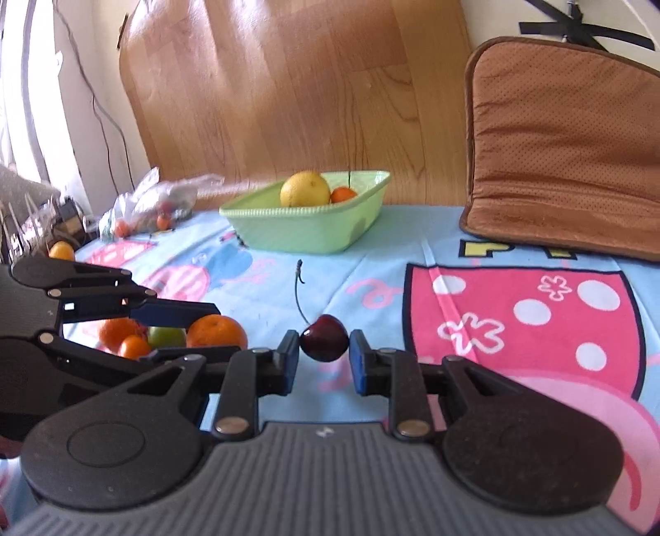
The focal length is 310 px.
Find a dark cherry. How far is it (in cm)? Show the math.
Location: (324, 338)
Opposite edges: (309, 356), (342, 324)
Size in pixels = sqrt((342 - 309)^2 + (356 - 324)^2) = 46 px
Physical size: about 2.2 cm
Depth = focal length * physical size / size in pixels = 310 * 2.2 / 46 = 14.8 cm
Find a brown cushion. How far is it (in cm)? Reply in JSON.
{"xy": [565, 144], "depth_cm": 28.3}
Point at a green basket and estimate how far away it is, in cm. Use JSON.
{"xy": [305, 231], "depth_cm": 29.6}
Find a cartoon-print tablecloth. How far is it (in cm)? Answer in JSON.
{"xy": [289, 280], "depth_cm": 27.8}
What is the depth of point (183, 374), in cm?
7.8
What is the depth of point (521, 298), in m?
0.190
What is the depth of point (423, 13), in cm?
27.7
